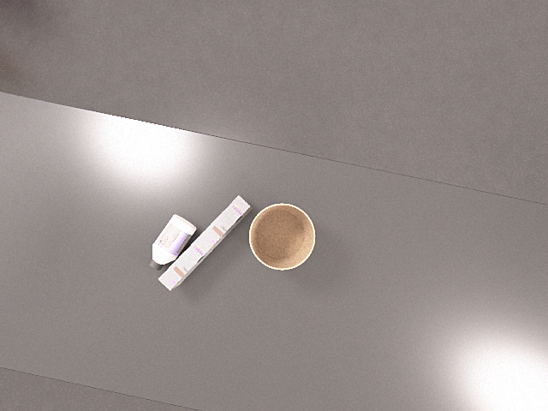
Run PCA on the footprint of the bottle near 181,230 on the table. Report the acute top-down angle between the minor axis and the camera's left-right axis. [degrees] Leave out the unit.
34

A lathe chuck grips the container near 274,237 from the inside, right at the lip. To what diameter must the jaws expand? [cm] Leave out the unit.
11.9

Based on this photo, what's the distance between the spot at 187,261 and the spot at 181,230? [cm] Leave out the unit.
6.4

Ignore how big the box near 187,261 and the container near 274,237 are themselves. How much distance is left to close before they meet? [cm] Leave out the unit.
2.4

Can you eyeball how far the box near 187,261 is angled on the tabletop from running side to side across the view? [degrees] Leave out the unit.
46

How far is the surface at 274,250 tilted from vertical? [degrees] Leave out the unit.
90

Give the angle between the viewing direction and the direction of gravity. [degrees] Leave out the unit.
3

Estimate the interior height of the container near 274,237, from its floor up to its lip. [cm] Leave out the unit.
10.8

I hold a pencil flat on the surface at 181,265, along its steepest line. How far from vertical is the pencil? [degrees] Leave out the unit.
90

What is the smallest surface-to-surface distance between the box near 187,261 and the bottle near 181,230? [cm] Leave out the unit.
0.8

